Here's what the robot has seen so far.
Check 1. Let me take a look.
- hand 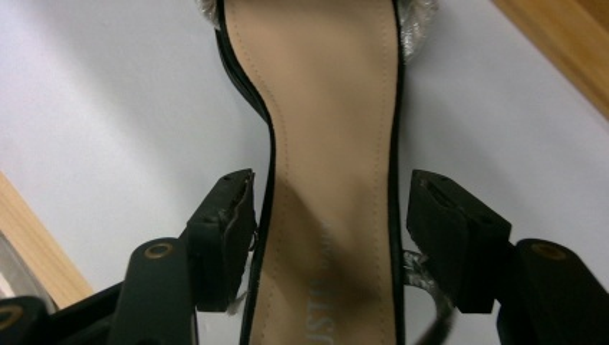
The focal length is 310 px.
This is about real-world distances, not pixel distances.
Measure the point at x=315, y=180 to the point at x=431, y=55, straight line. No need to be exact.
Roughly 9 centimeters

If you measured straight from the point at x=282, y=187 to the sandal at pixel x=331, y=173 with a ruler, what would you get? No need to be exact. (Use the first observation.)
Roughly 2 centimeters

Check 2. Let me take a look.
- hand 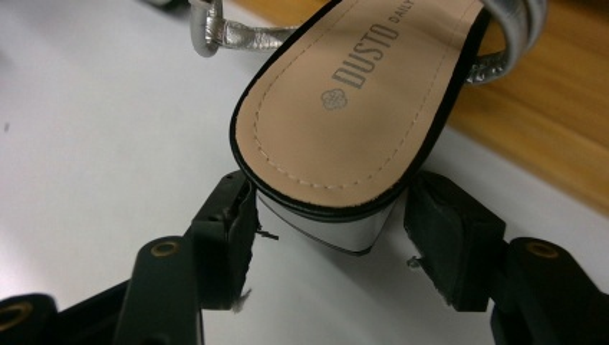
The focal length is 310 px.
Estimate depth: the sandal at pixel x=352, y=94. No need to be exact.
Roughly 9 centimeters

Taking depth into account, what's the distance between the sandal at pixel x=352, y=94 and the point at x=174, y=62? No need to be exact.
Roughly 14 centimeters

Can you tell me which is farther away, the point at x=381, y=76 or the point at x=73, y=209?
The point at x=73, y=209

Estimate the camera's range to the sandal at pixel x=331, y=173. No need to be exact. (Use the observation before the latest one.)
Roughly 11 centimeters

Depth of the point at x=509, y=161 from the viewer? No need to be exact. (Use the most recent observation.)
Roughly 13 centimeters

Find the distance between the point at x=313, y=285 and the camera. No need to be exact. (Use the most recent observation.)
Roughly 13 centimeters

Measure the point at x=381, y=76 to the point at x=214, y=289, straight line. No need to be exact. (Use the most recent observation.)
Roughly 7 centimeters

